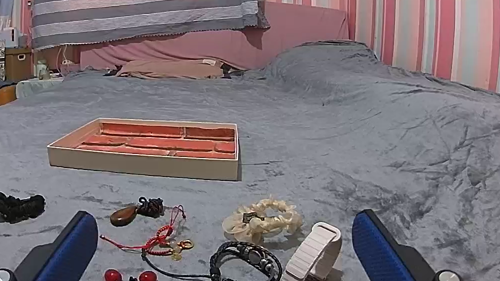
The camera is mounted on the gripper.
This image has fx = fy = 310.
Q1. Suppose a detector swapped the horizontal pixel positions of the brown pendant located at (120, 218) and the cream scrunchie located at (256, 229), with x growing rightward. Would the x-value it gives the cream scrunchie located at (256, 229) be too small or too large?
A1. too small

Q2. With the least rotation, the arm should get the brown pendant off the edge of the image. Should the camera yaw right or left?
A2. right

